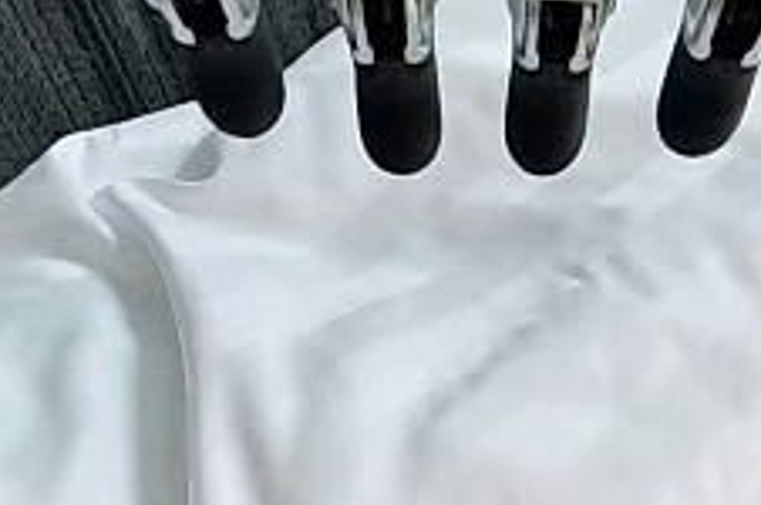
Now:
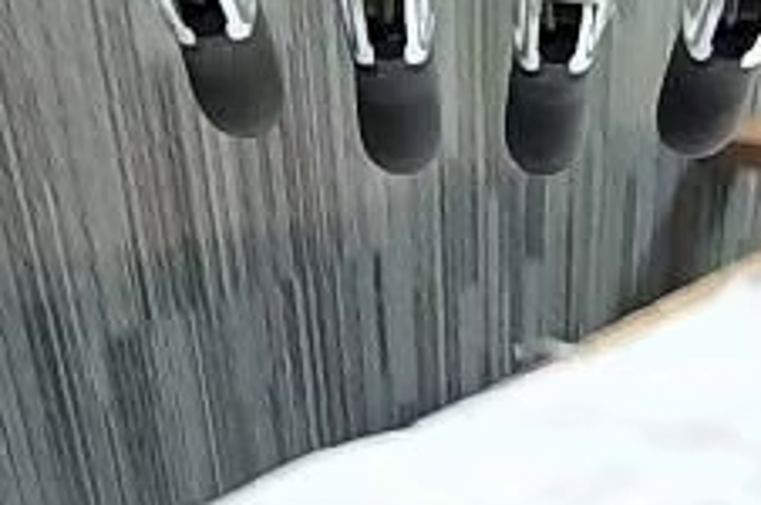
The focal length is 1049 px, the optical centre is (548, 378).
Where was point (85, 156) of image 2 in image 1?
out of view
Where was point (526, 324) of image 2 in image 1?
out of view
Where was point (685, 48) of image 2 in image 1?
on the gripper
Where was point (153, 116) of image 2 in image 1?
out of view
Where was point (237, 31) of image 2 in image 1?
on the gripper
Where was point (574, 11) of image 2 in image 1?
on the gripper
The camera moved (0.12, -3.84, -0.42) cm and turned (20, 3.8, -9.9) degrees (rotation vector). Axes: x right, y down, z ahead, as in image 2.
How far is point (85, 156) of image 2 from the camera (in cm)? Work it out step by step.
Match in image 1: out of view, so can't triangulate
Depth ~ 81.5 cm
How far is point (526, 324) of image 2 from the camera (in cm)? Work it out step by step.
Match in image 1: out of view, so can't triangulate
Depth ~ 119.6 cm
